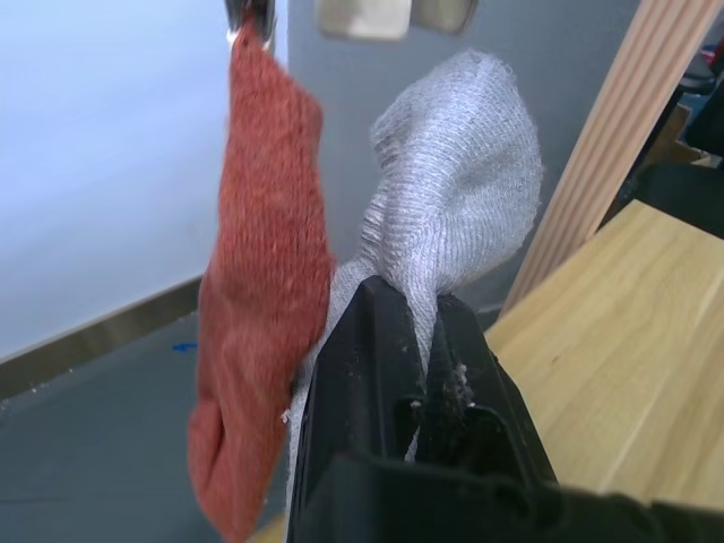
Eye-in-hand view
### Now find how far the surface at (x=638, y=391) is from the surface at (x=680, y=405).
0.9 inches

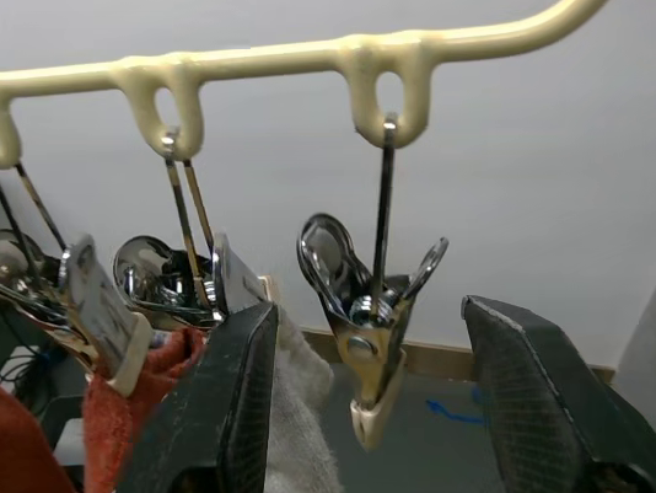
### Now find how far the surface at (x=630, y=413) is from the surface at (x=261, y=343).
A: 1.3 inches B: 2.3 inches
B: 2.3 inches

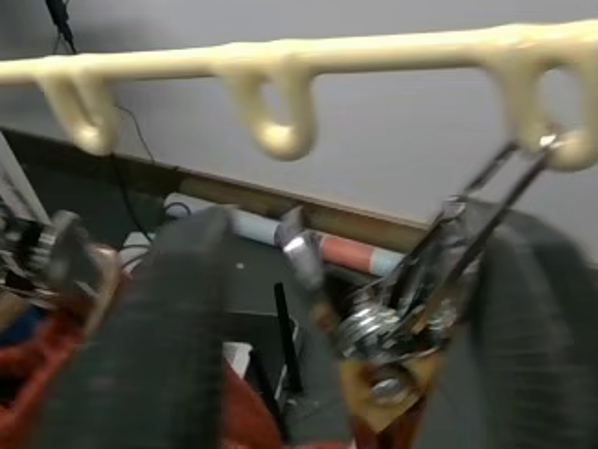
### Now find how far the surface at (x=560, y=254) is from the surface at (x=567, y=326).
0.5 inches

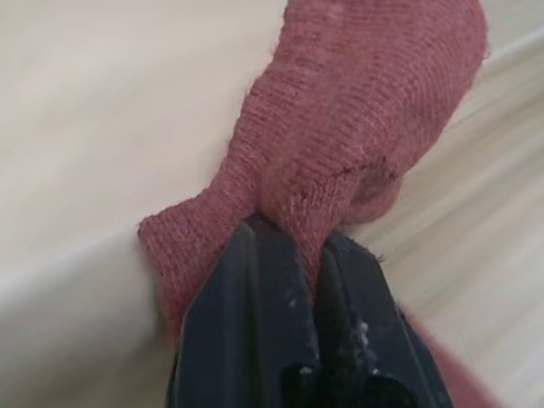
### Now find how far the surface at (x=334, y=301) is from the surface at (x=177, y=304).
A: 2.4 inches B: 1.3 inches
B: 1.3 inches

